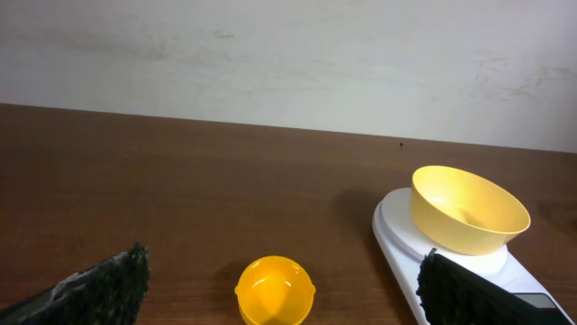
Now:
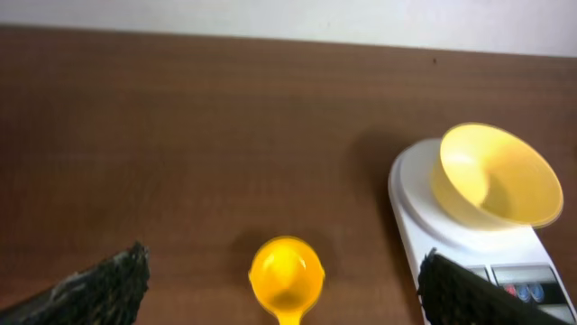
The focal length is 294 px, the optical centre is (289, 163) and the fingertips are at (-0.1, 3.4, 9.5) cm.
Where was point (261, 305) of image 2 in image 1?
[251, 323]
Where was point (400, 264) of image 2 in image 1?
[394, 296]
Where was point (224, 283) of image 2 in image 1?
[210, 310]
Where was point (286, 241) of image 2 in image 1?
[275, 258]
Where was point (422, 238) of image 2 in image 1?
[412, 265]
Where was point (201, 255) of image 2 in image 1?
[185, 283]
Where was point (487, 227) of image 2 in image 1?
[474, 251]
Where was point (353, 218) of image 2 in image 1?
[342, 254]
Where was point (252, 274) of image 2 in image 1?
[240, 287]
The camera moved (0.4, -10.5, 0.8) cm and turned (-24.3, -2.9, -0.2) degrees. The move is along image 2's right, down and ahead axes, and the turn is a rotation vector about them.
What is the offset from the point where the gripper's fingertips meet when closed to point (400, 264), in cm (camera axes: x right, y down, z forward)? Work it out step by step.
Match in image 1: (394, 296)
Lens distortion: small
With the camera's turn undone = (394, 296) rotated by (24.3, 2.9, 0.2) degrees = (401, 165)
Shift in y = 165 - 264 = -99 px
Pixels from centre = 165 - 163 = 2 px
Depth = (focal length × move down - pixels from centre × move ahead) / shift = (294 × (-10.5) - 2 × 0.8) / (-99) = (-3087 - 1.6) / (-99) = -3088.6 / (-99) = 31.2 cm
Right of the camera ≈ 11.9 cm
Down from the camera ≈ 10.9 cm
From the fingertips = (right, down, depth) - fingertips = (11.9, 10.9, 31.2) - (-0.1, 3.4, 9.5) = (12.0, 7.5, 21.7) cm
Would the fingertips close on that exact spot? no
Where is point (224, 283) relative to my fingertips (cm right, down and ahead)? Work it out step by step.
Match in image 1: (210, 310)
Lens distortion: small
With the camera's turn undone = (210, 310) rotated by (24.3, 2.9, 0.2) degrees = (233, 174)
Shift in y = 174 - 283 = -109 px
Pixels from centre = 174 - 163 = 11 px
Depth = (focal length × move down - pixels from centre × move ahead) / shift = (294 × (-10.5) - 11 × 0.8) / (-109) = (-3087 - 8.8) / (-109) = -3095.8 / (-109) = 28.4 cm
Right of the camera = (x - centre x) × depth / focal length = (224 - 289) × 28.4 / 294 = -6.3 cm
Down from the camera = (y - centre y) × depth / focal length = (283 - 163) × 28.4 / 294 = 11.6 cm
From the fingertips = (right, down, depth) - fingertips = (-6.3, 11.6, 28.4) - (-0.1, 3.4, 9.5) = (-6.2, 8.2, 18.9) cm
Would the fingertips close on that exact spot? no
